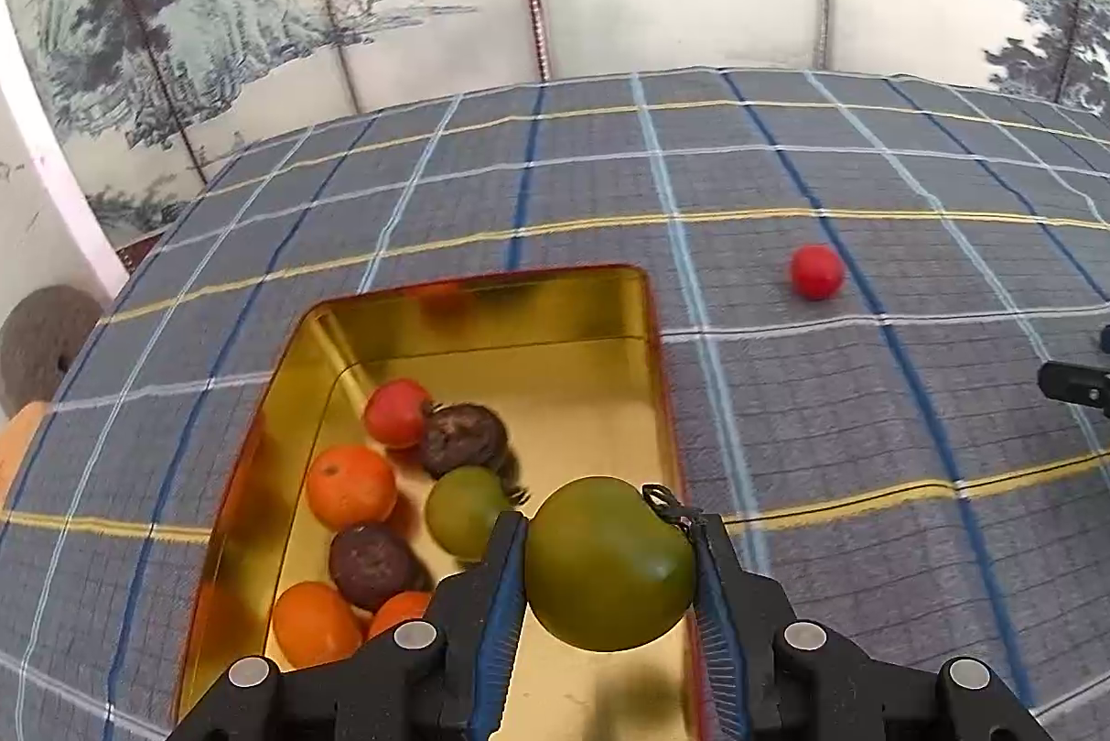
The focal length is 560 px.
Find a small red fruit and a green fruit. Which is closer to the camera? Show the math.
Small red fruit: at (814, 263), depth ≈ 28.6 cm
Green fruit: at (606, 572), depth ≈ 10.0 cm
Compare the depths: 10.0 < 28.6
Answer: green fruit
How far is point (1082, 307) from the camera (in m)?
0.282
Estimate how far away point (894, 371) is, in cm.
26.1
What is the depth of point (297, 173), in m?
0.505
